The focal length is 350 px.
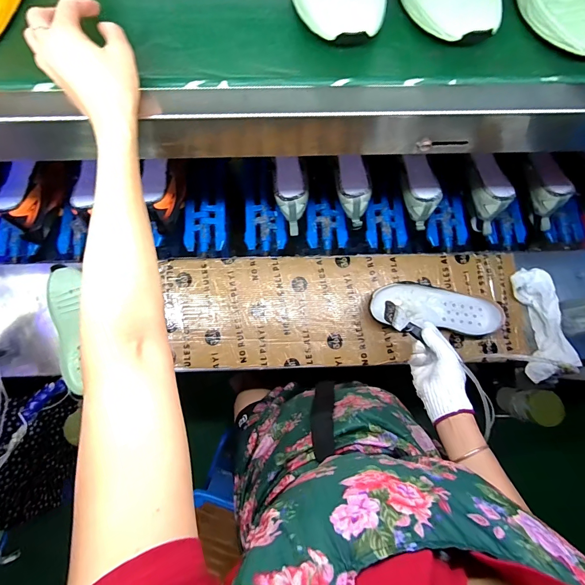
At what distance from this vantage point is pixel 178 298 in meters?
0.709

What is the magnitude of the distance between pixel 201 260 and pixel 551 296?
708 mm

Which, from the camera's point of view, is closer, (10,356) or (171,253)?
(10,356)

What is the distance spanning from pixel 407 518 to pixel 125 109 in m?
0.423

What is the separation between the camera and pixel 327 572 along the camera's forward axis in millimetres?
201

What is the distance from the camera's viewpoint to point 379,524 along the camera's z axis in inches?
9.00

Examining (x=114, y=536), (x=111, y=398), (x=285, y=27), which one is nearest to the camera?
(x=114, y=536)

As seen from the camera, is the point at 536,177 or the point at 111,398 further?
the point at 536,177

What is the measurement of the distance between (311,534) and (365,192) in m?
0.604

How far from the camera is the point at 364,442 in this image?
1.474 ft

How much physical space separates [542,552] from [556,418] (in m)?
0.610

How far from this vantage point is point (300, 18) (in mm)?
403

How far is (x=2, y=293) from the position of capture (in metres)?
0.714

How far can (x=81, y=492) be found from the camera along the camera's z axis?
0.728 ft

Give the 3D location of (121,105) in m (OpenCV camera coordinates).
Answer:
(-0.165, -0.181, 0.335)

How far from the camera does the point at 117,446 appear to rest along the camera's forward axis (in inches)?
9.31

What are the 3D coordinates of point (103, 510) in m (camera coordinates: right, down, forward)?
(-0.114, 0.131, 0.208)

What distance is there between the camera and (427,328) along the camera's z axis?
1.905ft

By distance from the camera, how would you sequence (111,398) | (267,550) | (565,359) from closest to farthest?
(267,550) → (111,398) → (565,359)

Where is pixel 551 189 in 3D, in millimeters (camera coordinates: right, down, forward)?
(518, -206, 691)

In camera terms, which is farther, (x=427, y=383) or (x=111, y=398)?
(x=427, y=383)

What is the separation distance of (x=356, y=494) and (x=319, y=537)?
0.041 metres

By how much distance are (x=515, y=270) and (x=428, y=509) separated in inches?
25.44
